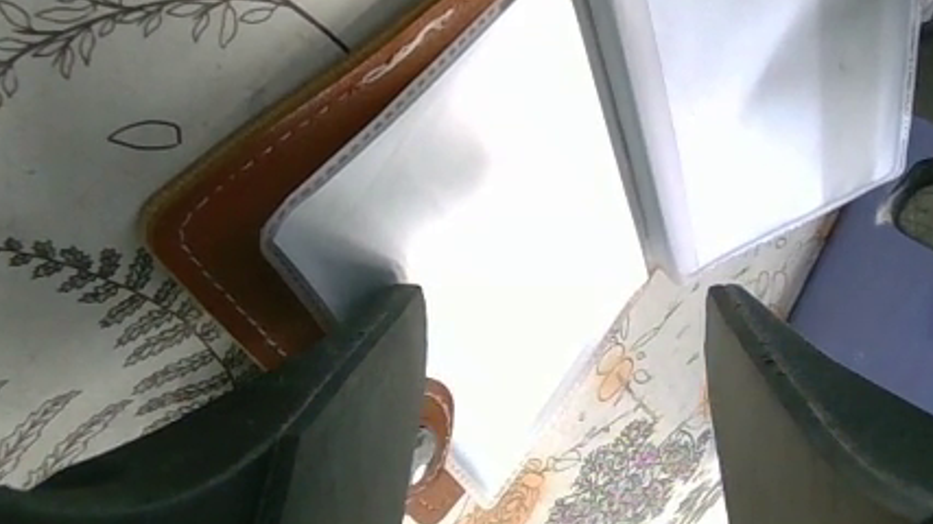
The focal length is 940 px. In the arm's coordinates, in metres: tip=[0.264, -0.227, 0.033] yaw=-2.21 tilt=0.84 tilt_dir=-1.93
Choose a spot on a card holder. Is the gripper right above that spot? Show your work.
Card holder: at (213, 206)
Spot straight below the gripper: (489, 238)
Gap right in the picture ≈ -0.042 m
Gap up in the picture ≈ 0.033 m
Picture right, in the arm's axes = (cos(yaw), sin(yaw)) = (cos(-2.21), sin(-2.21)) = (-0.597, -0.803)
Picture up, in the arm's axes = (-sin(yaw), cos(yaw)) = (0.803, -0.597)
Move = gap right × picture right + gap up × picture up = -0.042 × (-0.597, -0.803) + 0.033 × (0.803, -0.597) = (0.052, 0.014) m
Target = tip + move = (0.264, -0.227) + (0.052, 0.014) = (0.316, -0.213) m
Length of the move = √(0.052² + 0.014²) = 0.054 m
Lined up (within 0.02 m)? 0.054 ≥ 0.02, so no
